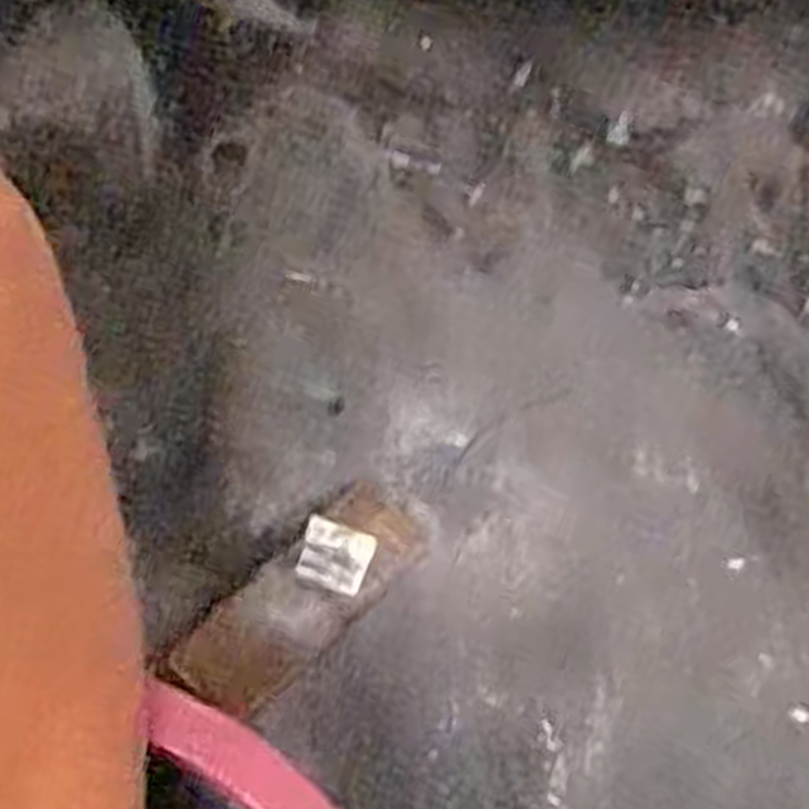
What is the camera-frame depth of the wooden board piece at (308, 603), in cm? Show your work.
Edge pixels: (199, 699), (395, 503)
Actual span across the line of sight ≈ 13.2 cm
Span in the image = √((395 - 199)² + (699 - 503)²) = 277 px
Focal length ≈ 1180 px
Depth = focal length · actual span / span in the image = 1180 · 13.2 / 277 = 56.2 cm
